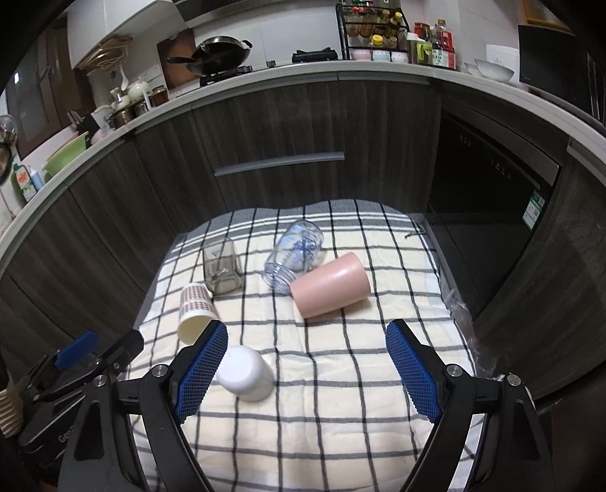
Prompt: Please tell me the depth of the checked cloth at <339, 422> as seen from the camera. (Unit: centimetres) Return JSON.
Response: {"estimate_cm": 24.2}

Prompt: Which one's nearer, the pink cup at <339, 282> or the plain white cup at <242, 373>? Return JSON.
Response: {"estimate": "plain white cup"}

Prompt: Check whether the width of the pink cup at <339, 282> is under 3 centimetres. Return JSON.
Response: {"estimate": false}

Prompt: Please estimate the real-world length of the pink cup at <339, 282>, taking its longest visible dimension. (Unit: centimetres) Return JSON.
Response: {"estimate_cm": 10.6}

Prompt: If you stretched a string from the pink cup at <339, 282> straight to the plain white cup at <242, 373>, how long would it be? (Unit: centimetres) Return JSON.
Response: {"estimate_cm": 17.5}

